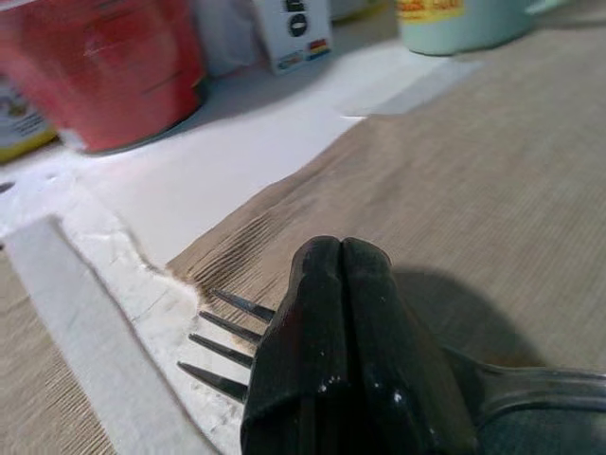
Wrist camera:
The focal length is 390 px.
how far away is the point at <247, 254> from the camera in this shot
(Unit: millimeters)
About 139mm.
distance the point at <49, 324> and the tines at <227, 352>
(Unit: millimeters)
About 73mm.
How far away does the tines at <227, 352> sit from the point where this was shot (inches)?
About 4.4in.
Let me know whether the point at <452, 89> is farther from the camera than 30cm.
No.
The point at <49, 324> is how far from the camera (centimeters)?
About 13.6cm.
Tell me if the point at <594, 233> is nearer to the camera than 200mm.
Yes.
